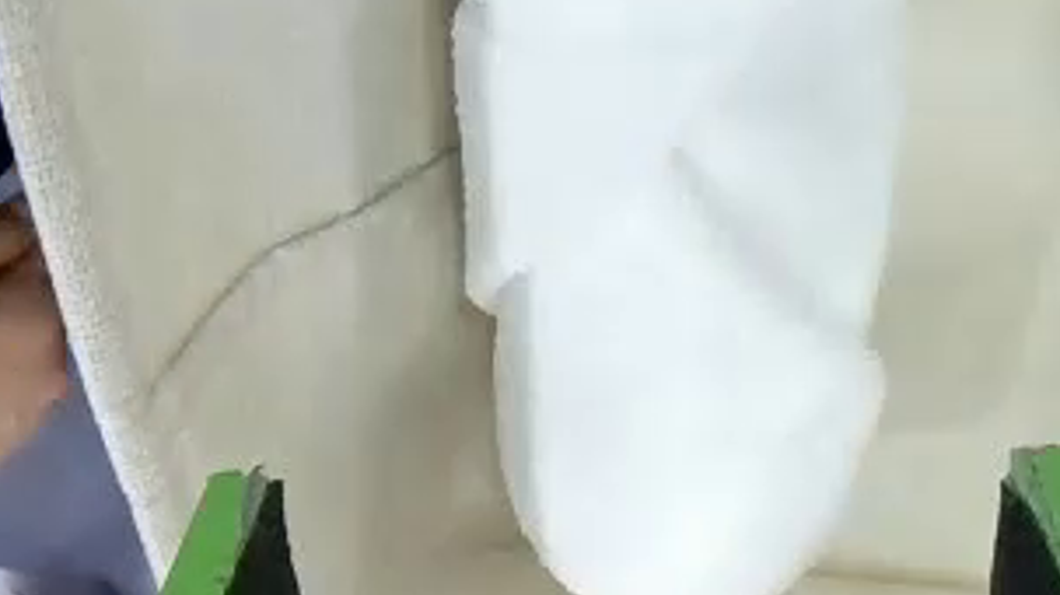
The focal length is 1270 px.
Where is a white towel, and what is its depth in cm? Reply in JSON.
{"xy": [680, 54], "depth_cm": 19.7}
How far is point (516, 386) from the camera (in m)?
0.240
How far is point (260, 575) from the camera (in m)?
0.127
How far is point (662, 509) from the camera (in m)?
0.233
